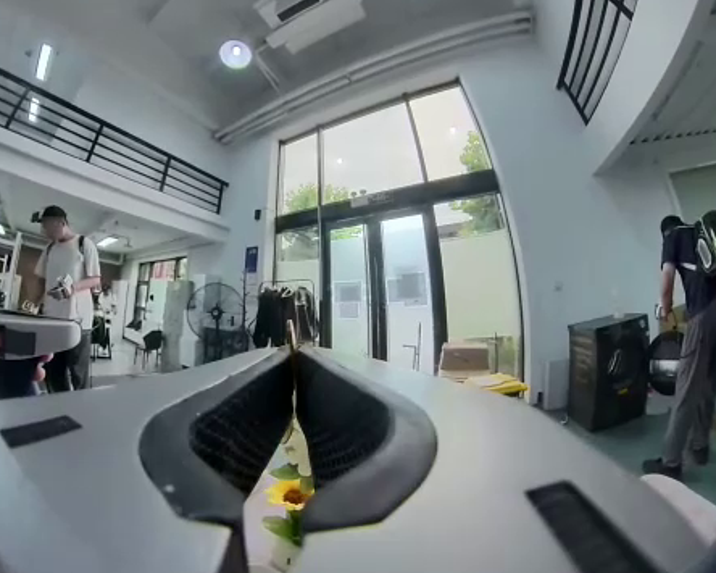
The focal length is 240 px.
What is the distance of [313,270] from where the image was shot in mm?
3759

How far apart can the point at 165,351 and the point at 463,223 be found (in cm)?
540.0

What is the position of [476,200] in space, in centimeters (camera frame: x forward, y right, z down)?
(302.4, 158.8, -103.8)

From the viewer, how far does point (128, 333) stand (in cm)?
504.0

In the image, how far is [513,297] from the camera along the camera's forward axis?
2848 mm

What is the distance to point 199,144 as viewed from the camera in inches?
137.89

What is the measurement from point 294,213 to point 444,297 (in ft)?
8.717

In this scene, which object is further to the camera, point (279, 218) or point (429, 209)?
point (279, 218)

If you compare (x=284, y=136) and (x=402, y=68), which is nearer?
(x=402, y=68)

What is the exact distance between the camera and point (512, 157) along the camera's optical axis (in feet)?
8.644

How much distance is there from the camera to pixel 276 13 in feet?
5.659

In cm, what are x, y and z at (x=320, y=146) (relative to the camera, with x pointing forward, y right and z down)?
(383.3, -59.8, -248.8)

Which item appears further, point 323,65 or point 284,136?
point 284,136

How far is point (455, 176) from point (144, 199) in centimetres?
441.3

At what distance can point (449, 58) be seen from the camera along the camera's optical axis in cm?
282.6

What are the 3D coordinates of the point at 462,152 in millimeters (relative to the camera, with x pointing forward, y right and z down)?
(3062, 1538, -1769)

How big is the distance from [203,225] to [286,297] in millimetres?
2073

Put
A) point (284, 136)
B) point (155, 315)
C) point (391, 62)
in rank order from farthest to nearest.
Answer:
point (155, 315) → point (284, 136) → point (391, 62)

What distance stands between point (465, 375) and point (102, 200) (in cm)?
467.4

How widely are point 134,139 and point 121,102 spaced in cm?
79.4

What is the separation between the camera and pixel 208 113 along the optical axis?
136.01 inches

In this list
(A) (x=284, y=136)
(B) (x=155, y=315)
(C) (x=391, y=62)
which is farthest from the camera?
(B) (x=155, y=315)

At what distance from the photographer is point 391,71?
3.076 metres
